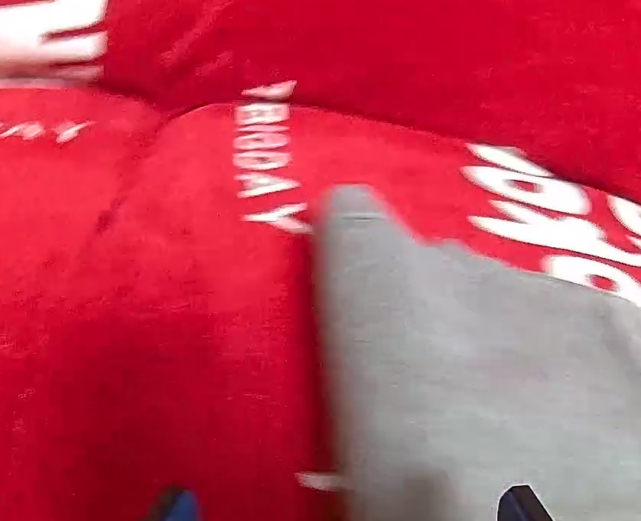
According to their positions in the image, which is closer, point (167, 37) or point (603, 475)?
point (603, 475)

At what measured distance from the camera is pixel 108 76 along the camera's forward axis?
1.355 feet

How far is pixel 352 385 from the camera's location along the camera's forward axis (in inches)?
7.02

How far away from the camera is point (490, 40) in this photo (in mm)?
385

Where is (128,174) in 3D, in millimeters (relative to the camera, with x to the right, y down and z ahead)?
(-154, -74, 355)

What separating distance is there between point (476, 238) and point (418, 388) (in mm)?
198

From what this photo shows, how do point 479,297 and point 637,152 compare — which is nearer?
point 479,297

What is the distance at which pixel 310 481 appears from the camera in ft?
0.603

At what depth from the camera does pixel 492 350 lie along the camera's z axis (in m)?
0.201

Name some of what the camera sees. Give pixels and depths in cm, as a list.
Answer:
- grey garment (496, 456): 15.8 cm
- red sofa cover (37, 379): 20.7 cm

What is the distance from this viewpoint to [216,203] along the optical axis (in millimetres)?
315

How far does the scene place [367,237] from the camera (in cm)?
23.5

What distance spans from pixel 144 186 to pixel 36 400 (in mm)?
188

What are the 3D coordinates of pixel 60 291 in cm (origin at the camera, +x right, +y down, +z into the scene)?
(-15.4, 1.1, 25.0)

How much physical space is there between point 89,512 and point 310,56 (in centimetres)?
39.0

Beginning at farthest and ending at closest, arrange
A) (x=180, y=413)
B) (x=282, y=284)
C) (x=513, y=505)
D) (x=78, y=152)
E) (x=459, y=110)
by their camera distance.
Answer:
(x=459, y=110) → (x=78, y=152) → (x=282, y=284) → (x=180, y=413) → (x=513, y=505)

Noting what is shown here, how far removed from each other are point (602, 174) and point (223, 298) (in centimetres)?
45.5

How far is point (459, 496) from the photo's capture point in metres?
0.143
